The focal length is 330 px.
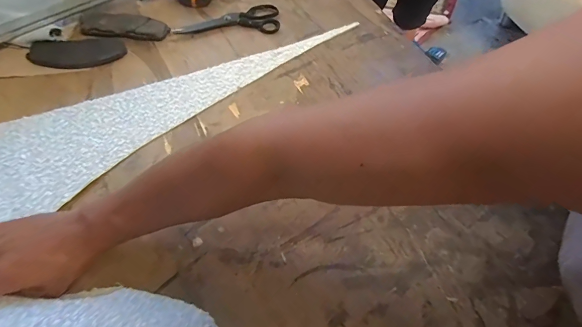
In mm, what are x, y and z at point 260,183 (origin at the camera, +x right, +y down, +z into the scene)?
(-25, 16, 260)

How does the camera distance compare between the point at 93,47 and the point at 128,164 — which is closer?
the point at 128,164

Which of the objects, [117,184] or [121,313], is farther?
[117,184]

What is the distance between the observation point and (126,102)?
0.507 m

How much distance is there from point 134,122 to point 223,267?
0.259 m

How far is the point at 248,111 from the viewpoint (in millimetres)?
524

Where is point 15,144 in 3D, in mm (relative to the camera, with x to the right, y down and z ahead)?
(-384, -27, 452)

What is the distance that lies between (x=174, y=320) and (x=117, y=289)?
0.086 m

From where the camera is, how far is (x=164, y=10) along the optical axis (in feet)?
2.071

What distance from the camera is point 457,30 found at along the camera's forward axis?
215.9 centimetres

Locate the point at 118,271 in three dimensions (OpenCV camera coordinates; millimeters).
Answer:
(-198, 124, 373)

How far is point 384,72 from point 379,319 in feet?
1.363

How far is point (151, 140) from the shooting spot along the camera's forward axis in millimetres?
475

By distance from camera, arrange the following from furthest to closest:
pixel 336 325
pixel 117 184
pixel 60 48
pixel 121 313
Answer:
pixel 60 48, pixel 117 184, pixel 336 325, pixel 121 313

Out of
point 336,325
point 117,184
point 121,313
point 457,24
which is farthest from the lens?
point 457,24

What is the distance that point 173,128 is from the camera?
0.490 m

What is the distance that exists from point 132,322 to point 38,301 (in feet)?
0.323

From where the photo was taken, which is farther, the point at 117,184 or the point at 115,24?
the point at 115,24

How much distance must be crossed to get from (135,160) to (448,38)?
2.277 metres

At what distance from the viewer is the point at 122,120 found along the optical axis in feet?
1.601

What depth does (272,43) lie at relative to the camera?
2.004 feet

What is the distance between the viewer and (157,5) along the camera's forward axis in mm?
634

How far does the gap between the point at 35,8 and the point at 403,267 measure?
707mm
